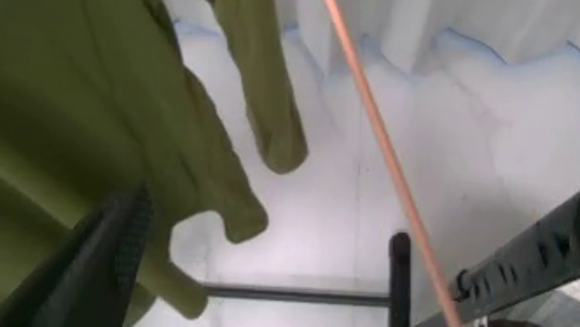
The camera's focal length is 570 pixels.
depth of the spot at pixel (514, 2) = 105 centimetres.
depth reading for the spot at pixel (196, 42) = 124 centimetres.
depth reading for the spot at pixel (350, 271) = 105 centimetres.
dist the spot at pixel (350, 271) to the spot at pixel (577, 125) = 57 centimetres.
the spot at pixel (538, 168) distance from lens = 112 centimetres.
